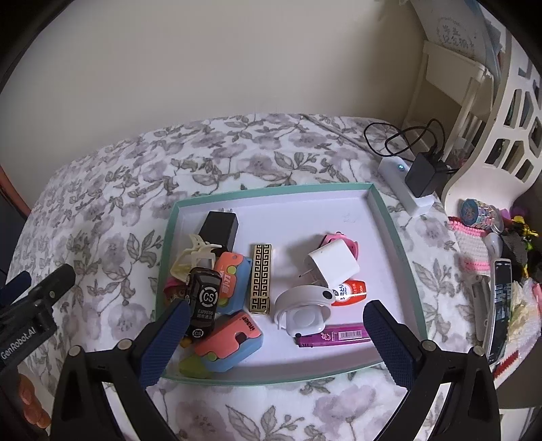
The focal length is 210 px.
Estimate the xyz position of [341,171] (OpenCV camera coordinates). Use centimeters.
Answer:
(11.3, -11.6, 32.9)

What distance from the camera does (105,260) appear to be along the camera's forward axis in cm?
25.8

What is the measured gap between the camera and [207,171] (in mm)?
339

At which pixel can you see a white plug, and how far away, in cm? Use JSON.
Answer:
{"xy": [334, 268], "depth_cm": 19.3}

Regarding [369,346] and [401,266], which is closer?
[369,346]

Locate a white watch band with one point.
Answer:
(301, 309)

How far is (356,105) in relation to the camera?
1.466ft

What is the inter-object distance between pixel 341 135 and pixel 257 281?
35.2 centimetres

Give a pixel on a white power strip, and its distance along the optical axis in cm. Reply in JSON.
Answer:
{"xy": [407, 190], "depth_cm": 27.4}

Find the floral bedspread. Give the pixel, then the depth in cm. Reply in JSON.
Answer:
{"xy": [112, 210], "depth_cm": 31.2}

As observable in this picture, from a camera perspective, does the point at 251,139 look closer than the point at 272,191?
No

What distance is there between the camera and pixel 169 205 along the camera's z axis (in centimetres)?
30.5

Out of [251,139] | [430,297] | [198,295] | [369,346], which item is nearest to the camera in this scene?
[198,295]

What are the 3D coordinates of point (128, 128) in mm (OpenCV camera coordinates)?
(-439, -333, 444)

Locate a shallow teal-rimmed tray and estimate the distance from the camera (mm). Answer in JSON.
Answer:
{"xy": [384, 217], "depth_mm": 255}

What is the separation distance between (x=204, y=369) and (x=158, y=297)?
94 mm

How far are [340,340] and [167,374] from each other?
19.5cm

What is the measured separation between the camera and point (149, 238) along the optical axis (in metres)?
0.277

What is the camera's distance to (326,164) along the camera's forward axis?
0.335m

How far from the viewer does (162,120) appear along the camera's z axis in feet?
1.468

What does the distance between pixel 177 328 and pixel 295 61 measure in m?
0.541

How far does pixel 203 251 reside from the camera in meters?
0.206

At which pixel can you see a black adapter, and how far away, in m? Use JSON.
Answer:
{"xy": [422, 176], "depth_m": 0.237}
